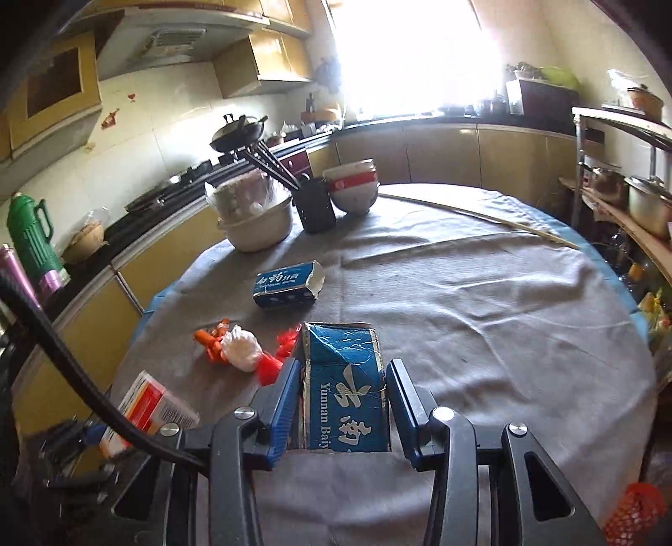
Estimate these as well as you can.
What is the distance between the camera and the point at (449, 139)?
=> About 45.3in
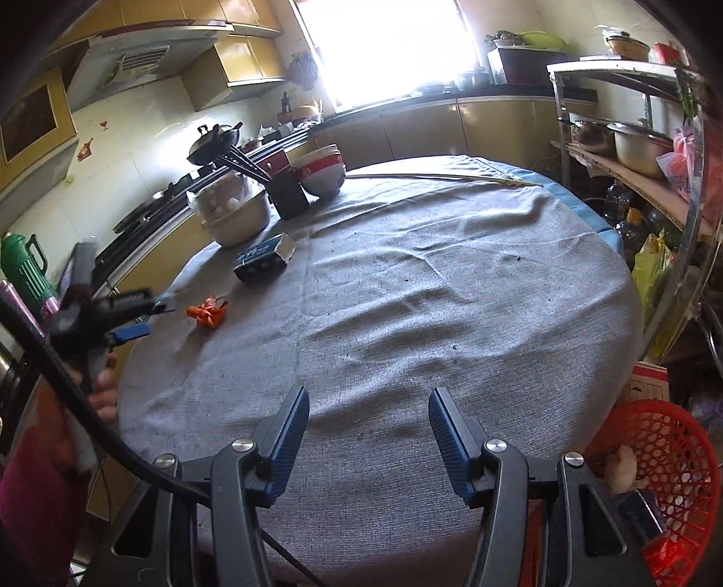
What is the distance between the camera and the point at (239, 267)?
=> About 15.1in
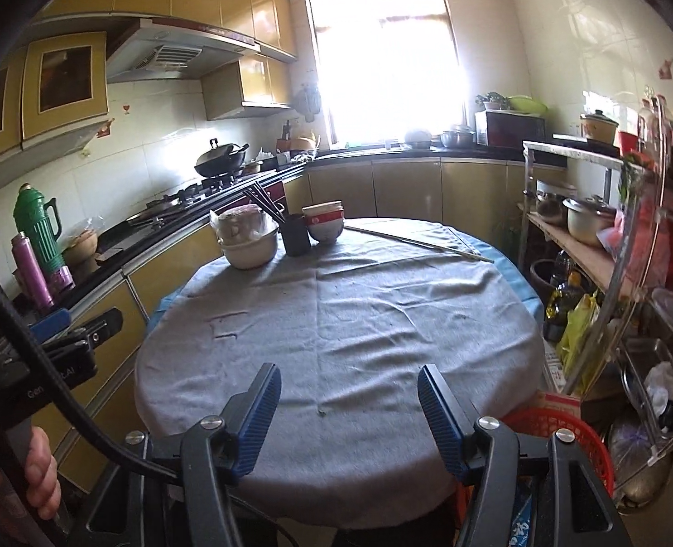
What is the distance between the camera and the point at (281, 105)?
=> About 74.2in
